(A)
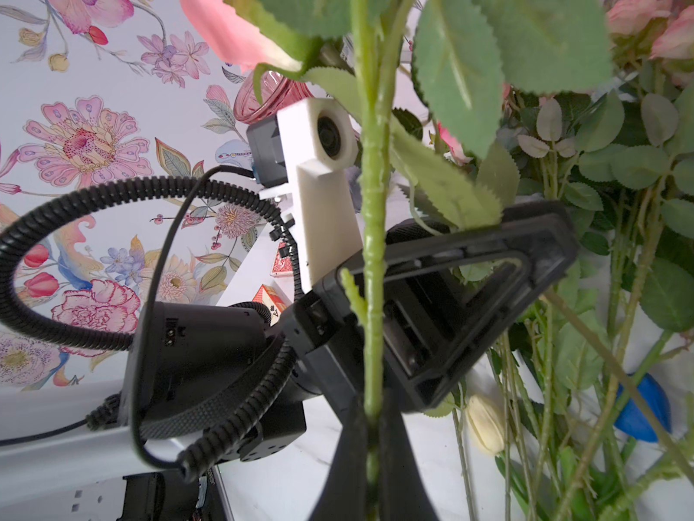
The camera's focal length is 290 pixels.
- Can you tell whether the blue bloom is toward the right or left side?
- left
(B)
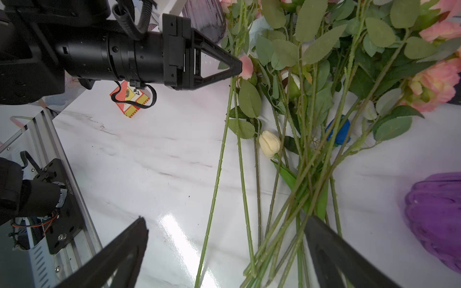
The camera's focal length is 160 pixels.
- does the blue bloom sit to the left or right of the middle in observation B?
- right
